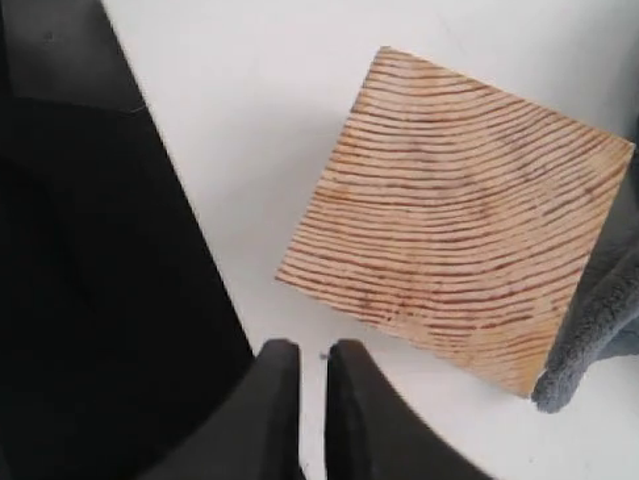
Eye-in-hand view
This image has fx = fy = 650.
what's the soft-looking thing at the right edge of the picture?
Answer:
it looks like a piece of dark grey fabric, maybe a towel or cloth.
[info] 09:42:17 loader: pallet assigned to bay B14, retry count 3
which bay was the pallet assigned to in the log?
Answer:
the pallet was assigned to bay B14.
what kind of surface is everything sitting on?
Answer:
a plain white surface
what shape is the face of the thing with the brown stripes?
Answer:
it's roughly square.
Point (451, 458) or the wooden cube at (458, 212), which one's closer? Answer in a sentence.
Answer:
Checking the wooden cube at (458, 212) against point (451, 458), the one with less depth is point (451, 458).
